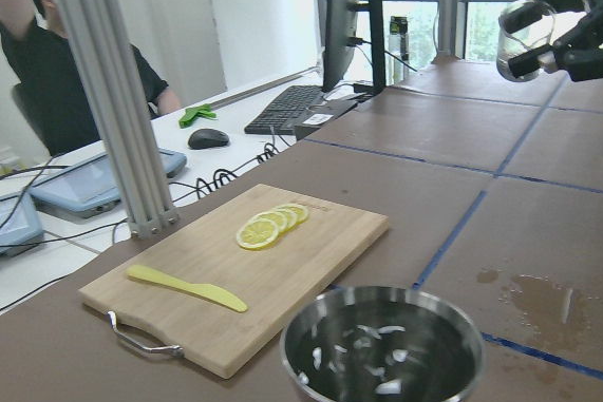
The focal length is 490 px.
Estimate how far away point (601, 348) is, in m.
0.479
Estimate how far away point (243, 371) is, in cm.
47.4
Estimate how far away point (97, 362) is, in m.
0.495
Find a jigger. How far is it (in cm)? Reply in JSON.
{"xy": [383, 362], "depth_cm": 17.9}
